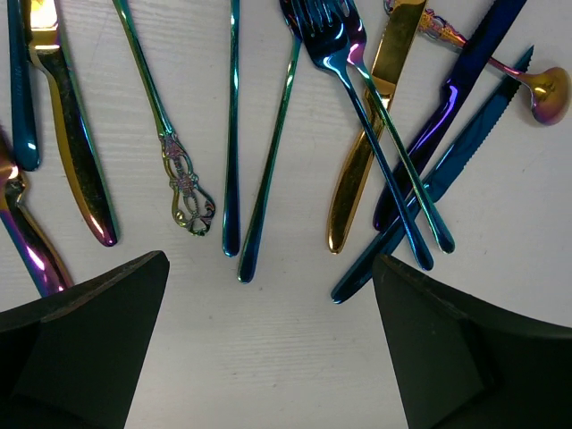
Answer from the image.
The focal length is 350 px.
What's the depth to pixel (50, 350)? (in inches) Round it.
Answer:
3
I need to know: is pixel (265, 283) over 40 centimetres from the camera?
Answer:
No.
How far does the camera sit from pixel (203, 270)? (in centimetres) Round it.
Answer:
23
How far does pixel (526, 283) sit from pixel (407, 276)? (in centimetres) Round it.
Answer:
26
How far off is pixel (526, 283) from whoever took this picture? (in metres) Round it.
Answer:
0.30
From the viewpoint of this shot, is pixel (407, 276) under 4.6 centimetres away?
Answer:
No.
